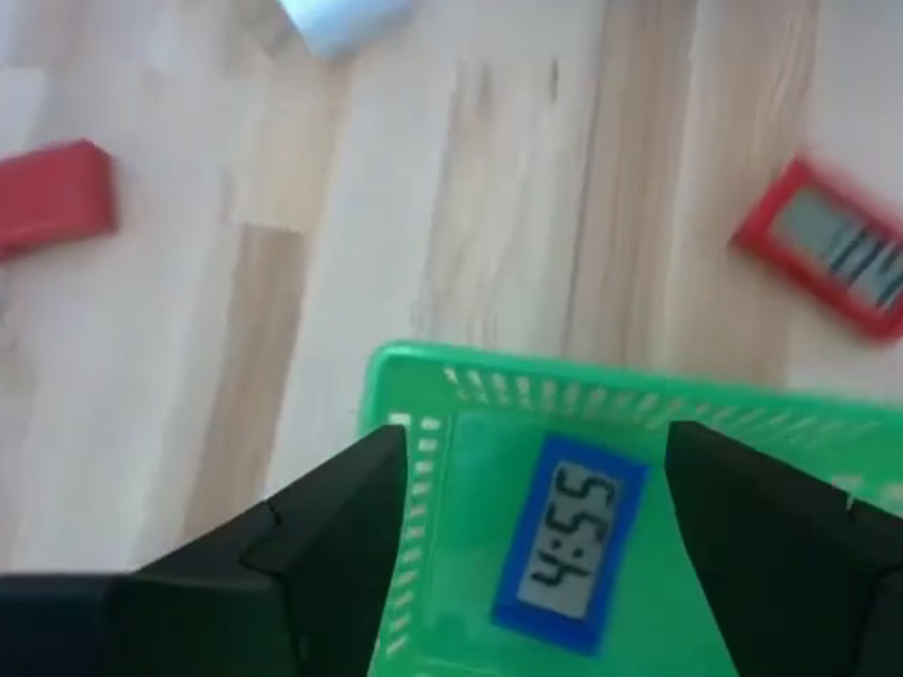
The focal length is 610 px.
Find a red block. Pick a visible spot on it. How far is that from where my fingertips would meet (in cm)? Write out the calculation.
Where the fingertips would meet: at (546, 450), depth ≈ 11.0 cm
Red block: at (23, 198), depth ≈ 23.8 cm
Forward = object depth - fingertip depth = 23.8 - 11.0 = 12.8 cm
Right of the fingertips ≈ -19.4 cm
Down from the fingertips ≈ -7.7 cm
Straight-line distance = √(forward² + right² + down²) = √(12.8² + (-19.4)² + (-7.7)²) = 24.5 cm
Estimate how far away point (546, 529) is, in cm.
21.0
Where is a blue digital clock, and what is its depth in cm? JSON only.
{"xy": [570, 546], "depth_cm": 20.9}
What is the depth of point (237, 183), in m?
0.247
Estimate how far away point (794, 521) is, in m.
0.070
